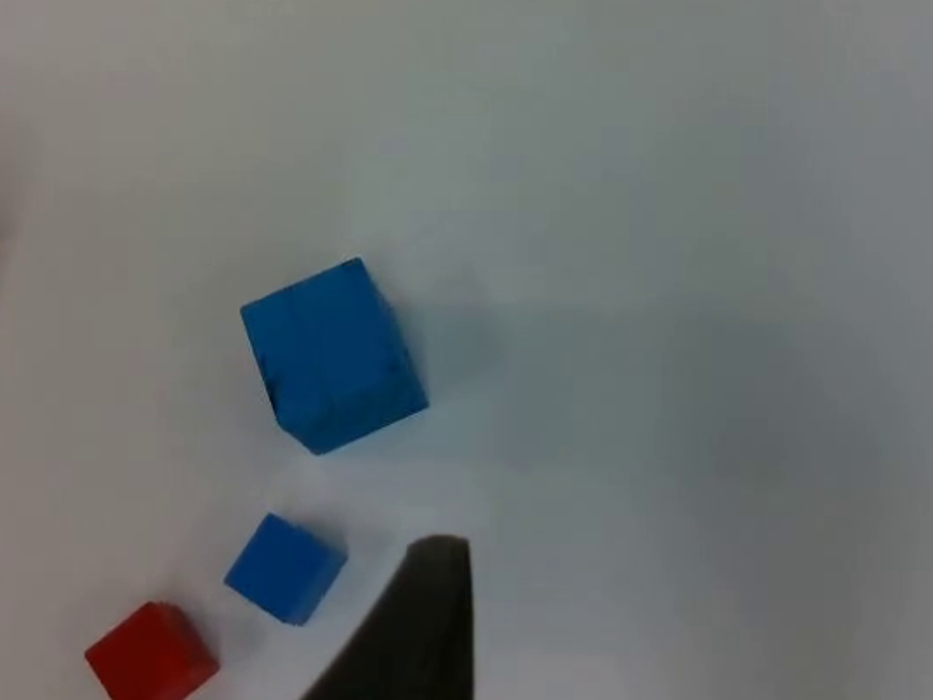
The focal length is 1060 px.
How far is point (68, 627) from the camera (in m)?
0.41
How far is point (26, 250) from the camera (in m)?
0.47
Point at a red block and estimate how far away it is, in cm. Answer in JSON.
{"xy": [153, 659], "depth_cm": 37.3}
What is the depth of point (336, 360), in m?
0.38
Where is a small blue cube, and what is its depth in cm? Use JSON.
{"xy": [284, 570], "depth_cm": 37.9}
